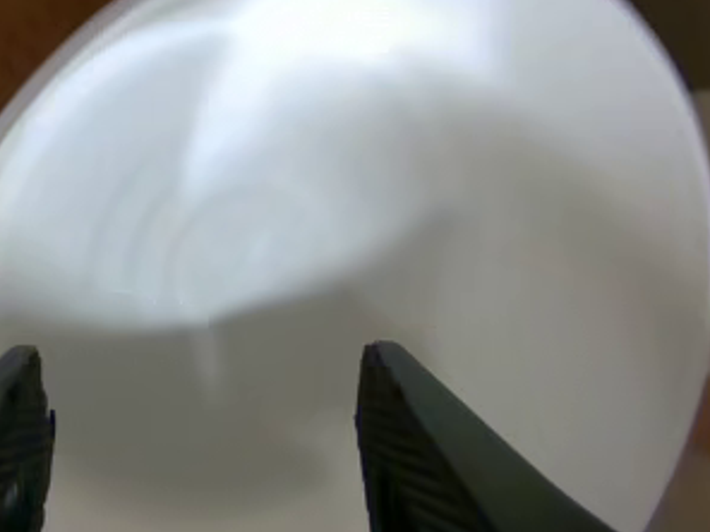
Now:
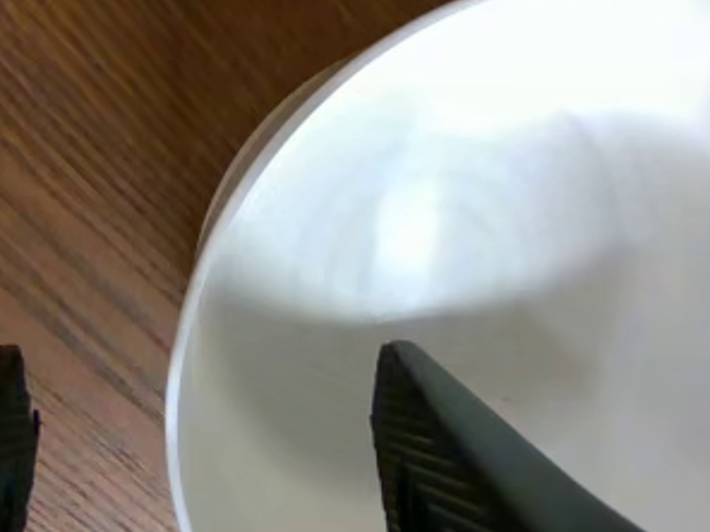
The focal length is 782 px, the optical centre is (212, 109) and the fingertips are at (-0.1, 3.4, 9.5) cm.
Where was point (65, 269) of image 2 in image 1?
out of view
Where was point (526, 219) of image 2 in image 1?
[339, 192]
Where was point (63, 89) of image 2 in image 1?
out of view
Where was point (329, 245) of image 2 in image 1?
[125, 247]
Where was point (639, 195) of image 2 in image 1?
[450, 154]
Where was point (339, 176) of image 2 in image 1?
[127, 167]
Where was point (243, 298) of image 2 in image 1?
[29, 318]
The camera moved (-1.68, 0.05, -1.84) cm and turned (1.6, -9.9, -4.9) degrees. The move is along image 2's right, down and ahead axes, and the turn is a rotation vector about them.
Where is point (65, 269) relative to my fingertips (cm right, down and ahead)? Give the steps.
Match in image 1: out of view, so can't triangulate
Depth by eye ≈ 14.6 cm
Right of the camera = (x - centre x) * depth / focal length = (65 - 212) * 14.6 / 782 = -2.7 cm
Down from the camera = (y - centre y) * depth / focal length = (269 - 109) * 14.6 / 782 = 3.0 cm
From the fingertips = (right, down, depth) - fingertips = (-2.7, 3.0, 14.6) - (-0.1, 3.4, 9.5) = (-2.6, -0.4, 5.1) cm
If I closed now, would that point be between the fingertips? no
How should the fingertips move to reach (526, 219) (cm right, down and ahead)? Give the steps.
Match in image 1: (339, 192)
Lens distortion: small
Without the rotation = (339, 192) rotated by (-1.6, 9.9, 4.9) degrees = (475, 235)
Shift in x = 475 - 526 = -51 px
Pixels from centre = 475 - 212 = 263 px
Depth = (focal length * move right - pixels from centre * move ahead) / shift = (782 * (-1.68) - 263 * (-1.84)) / (-51) = (-1313.76 - (-483.92)) / (-51) = -829.84 / (-51) = 16.3 cm
Right of the camera = (x - centre x) * depth / focal length = (526 - 212) * 16.3 / 782 = 6.5 cm
Down from the camera = (y - centre y) * depth / focal length = (219 - 109) * 16.3 / 782 = 2.3 cm
From the fingertips = (right, down, depth) - fingertips = (6.5, 2.3, 16.3) - (-0.1, 3.4, 9.5) = (6.6, -1.1, 6.8) cm
If I closed now, would that point be between the fingertips? no
